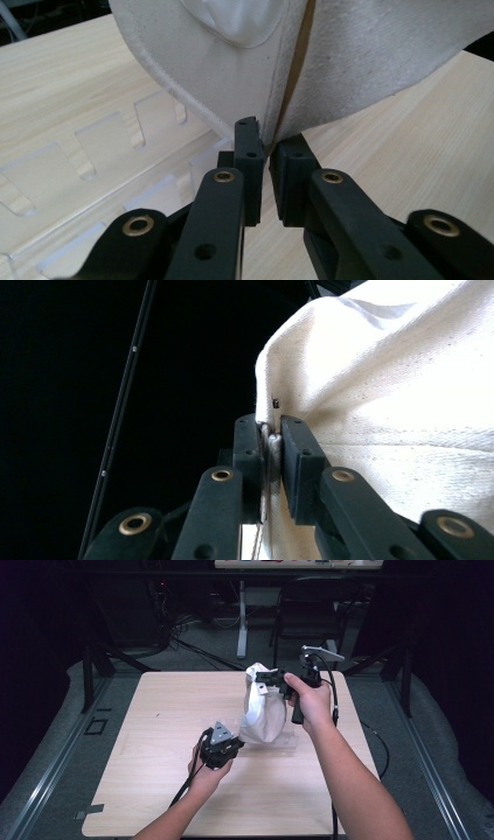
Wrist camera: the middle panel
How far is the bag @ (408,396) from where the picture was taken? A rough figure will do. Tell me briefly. 146 millimeters or so.
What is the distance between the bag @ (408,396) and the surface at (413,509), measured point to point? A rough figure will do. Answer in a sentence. It comes to 64 millimeters.
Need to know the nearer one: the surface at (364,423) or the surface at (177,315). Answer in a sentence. I'd say the surface at (364,423).
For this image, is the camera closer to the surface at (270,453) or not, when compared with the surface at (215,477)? no
